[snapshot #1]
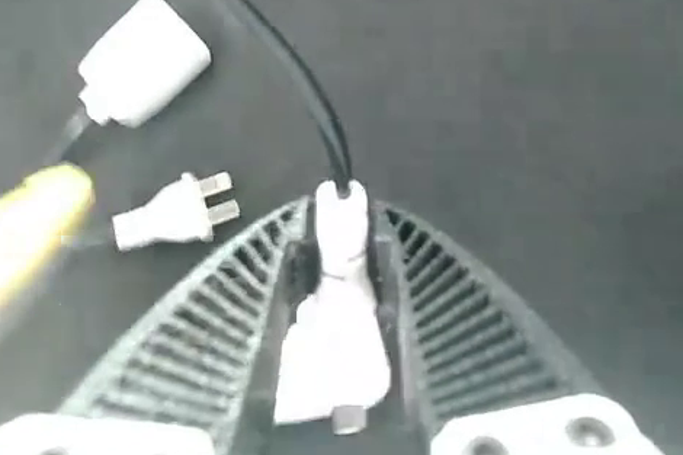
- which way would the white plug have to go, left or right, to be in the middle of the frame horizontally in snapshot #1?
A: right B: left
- A
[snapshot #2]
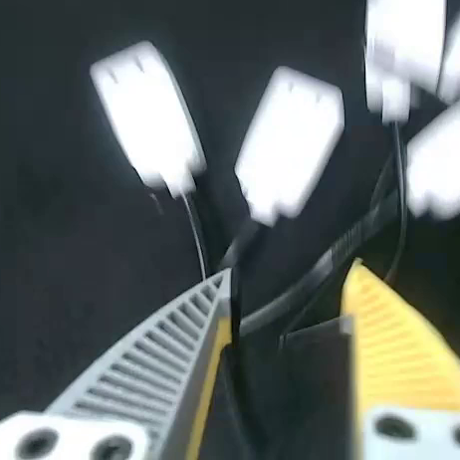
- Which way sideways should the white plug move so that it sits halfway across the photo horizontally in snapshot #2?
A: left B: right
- B
